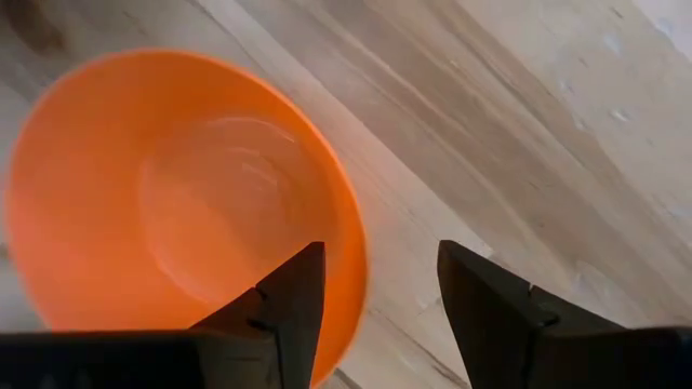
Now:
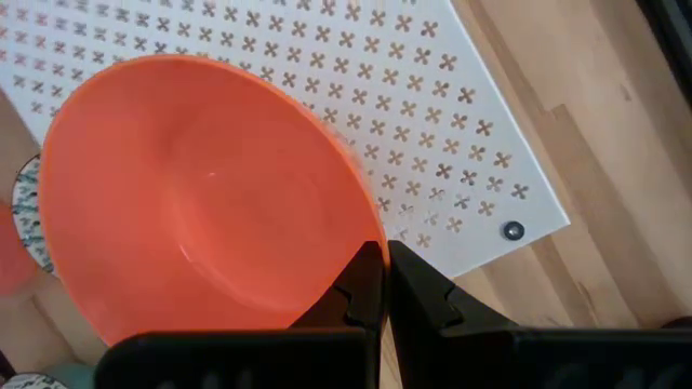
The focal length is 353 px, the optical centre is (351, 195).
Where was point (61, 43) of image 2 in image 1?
out of view
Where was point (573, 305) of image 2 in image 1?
out of view
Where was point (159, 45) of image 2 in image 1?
out of view
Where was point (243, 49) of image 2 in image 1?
out of view
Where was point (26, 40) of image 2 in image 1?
out of view
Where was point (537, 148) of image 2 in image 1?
out of view
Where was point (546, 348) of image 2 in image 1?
on the gripper
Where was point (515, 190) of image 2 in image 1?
out of view
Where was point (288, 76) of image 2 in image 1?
out of view
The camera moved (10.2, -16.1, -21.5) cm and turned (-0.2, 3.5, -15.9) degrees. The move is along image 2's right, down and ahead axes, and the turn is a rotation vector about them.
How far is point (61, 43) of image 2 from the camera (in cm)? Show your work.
Same point in image 1: out of view, so can't triangulate
Depth: about 17.6 cm
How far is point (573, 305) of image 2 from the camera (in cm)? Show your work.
Same point in image 1: out of view, so can't triangulate
Depth: about 29.5 cm
